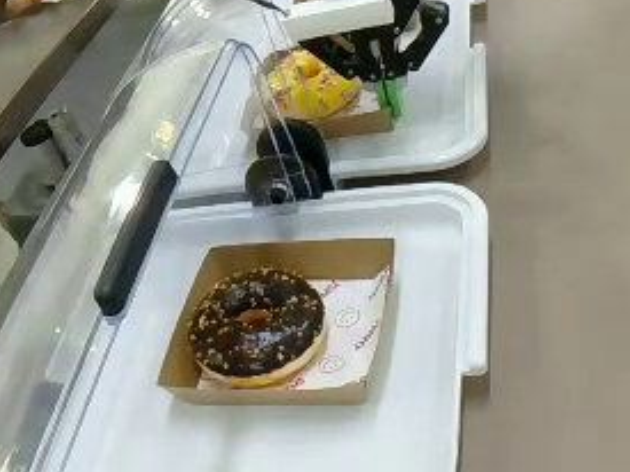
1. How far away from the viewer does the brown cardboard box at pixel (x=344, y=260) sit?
Approx. 58.4 centimetres
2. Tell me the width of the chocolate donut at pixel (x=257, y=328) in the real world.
Approx. 9.2 centimetres
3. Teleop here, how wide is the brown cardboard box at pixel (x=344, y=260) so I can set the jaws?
Approx. 14.2 centimetres
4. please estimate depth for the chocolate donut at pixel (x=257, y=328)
Approx. 54.5 centimetres
